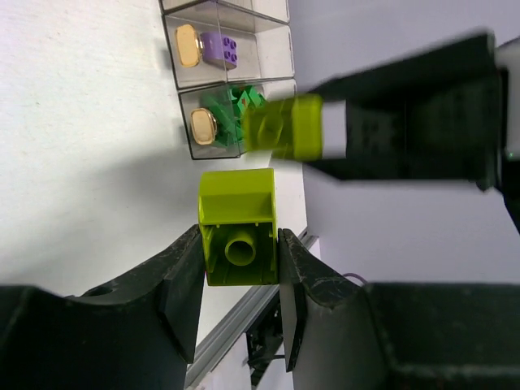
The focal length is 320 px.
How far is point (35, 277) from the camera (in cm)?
22.7
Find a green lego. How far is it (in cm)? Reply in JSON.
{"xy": [237, 215], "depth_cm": 13.4}
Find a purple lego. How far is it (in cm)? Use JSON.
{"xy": [219, 48], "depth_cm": 31.8}
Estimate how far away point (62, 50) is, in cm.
24.2
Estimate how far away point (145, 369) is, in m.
0.07
